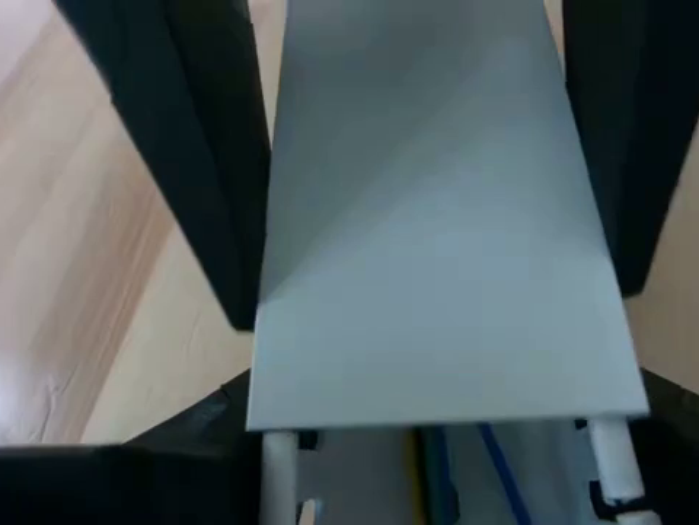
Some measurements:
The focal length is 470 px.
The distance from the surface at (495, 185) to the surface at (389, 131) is 2.1 centimeters.
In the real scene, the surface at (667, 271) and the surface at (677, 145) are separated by 6.2 centimeters, point to point.
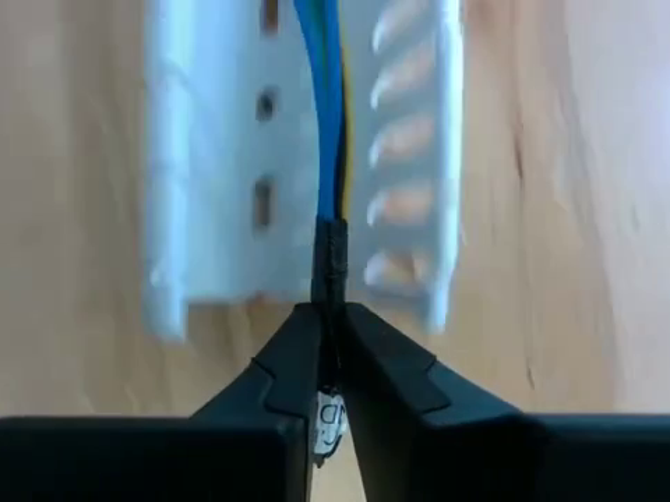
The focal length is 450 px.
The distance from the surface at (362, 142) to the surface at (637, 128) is 7.4 centimeters.
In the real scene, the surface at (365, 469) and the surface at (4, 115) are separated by 11.9 centimeters, point to point.
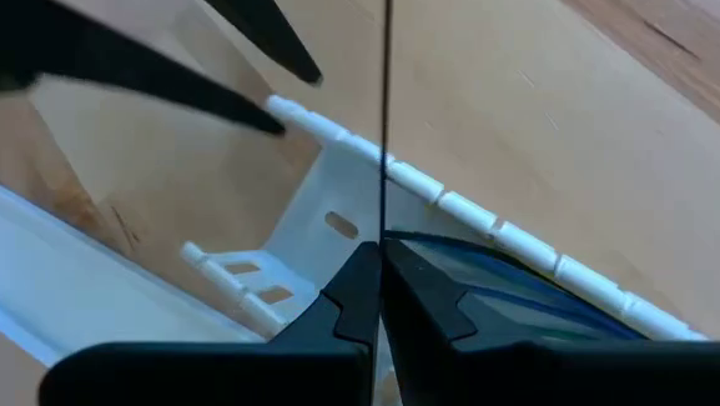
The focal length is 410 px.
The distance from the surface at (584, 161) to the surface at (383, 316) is 8.2 centimeters.
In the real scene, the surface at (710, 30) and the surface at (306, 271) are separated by 14.8 centimeters, point to point.
